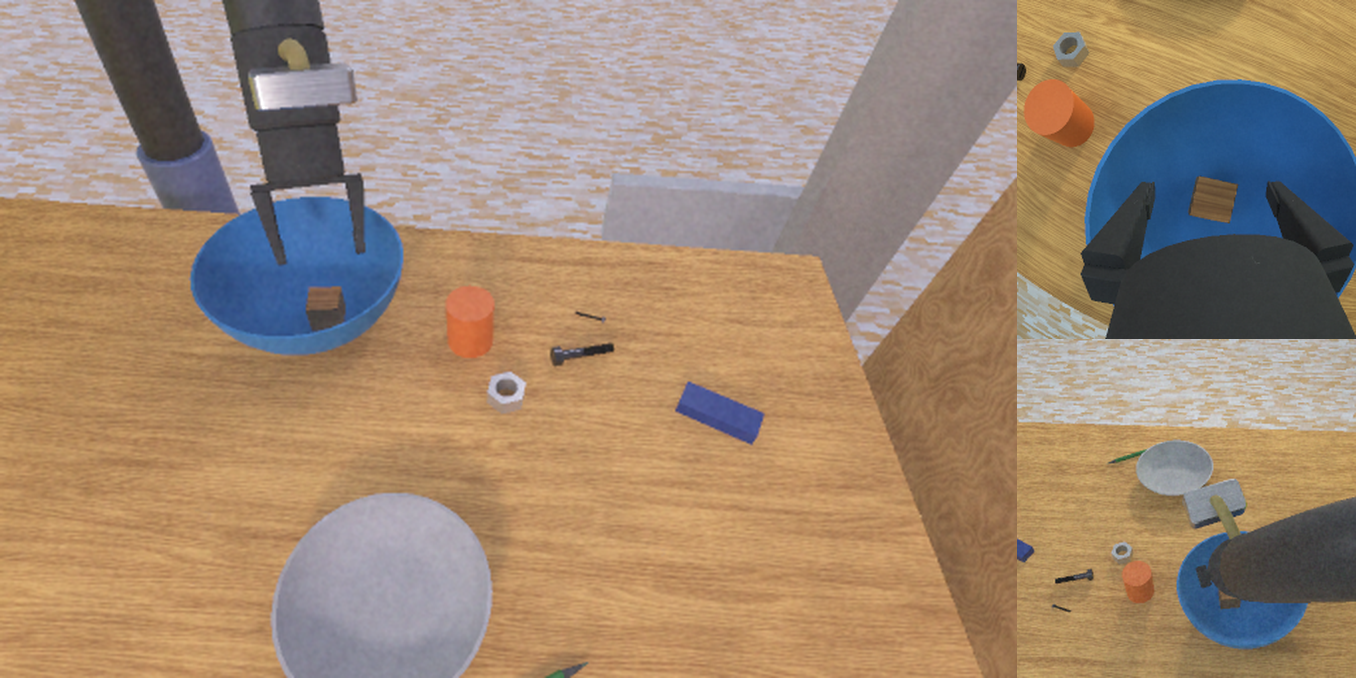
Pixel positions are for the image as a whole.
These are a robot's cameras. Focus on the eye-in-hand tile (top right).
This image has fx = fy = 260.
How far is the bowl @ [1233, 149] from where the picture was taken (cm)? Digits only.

22.5

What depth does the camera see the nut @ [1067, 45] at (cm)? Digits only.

23.4

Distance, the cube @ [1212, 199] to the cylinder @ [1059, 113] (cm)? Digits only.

13.2

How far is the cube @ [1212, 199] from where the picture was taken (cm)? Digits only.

19.8

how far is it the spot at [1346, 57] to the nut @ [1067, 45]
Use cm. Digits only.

31.9

